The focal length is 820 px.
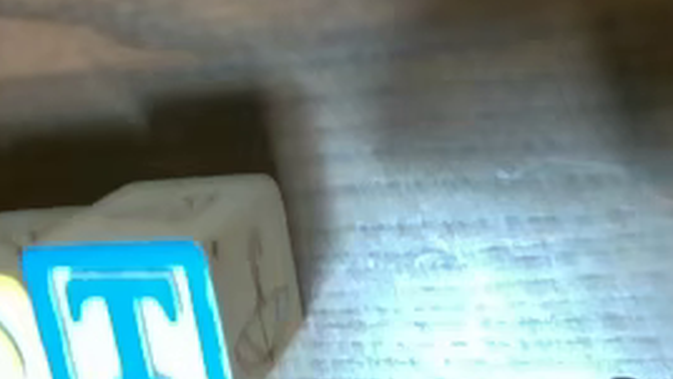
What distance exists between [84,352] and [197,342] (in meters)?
0.018

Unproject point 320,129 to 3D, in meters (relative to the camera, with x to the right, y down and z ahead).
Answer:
(-0.002, -0.010, 0.135)

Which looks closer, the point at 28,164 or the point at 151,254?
the point at 151,254

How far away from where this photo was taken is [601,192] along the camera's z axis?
4.91 inches

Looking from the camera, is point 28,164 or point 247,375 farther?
point 28,164

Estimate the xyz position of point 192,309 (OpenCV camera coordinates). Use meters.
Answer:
(-0.020, 0.017, 0.115)

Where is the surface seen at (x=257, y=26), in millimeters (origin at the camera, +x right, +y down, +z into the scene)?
(-13, -26, 132)

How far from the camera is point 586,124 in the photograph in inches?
4.81

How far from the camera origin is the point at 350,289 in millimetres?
143

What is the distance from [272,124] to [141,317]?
39mm

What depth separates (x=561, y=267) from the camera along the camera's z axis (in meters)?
0.130

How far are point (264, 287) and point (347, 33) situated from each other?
42mm

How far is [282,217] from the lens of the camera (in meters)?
0.140

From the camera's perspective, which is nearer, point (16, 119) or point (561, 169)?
point (561, 169)

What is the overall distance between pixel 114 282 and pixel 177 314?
0.033 feet

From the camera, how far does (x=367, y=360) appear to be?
146mm

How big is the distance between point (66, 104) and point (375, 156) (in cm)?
5.7

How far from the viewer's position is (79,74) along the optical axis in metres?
0.145

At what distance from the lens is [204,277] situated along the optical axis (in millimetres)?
113

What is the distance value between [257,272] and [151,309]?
19mm

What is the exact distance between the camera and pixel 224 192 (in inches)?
5.30
